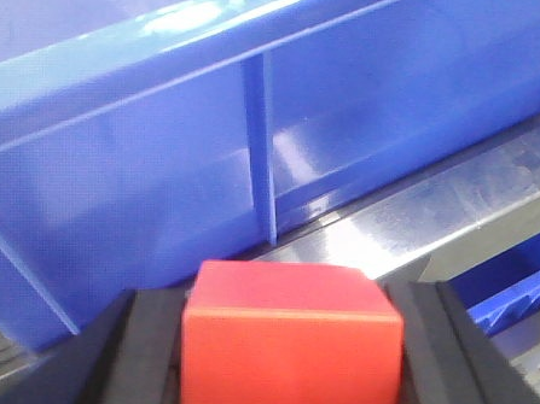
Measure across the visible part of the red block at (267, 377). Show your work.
Physical size ~ 3.5 cm
Opposite edges: (181, 375), (397, 381)
Size in pixels = sqrt((397 - 181)**2 + (381 - 375)**2) = 216 px
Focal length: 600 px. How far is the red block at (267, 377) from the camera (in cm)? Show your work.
Depth = focal length * physical size / size in pixels = 600 * 3.5 / 216 = 9.7 cm
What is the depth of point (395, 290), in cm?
11.2
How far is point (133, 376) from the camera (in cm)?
9.0
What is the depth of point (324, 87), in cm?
23.5
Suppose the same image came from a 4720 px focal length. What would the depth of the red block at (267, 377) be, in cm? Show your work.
Depth = focal length * physical size / size in pixels = 4720 * 3.5 / 216 = 76.5 cm
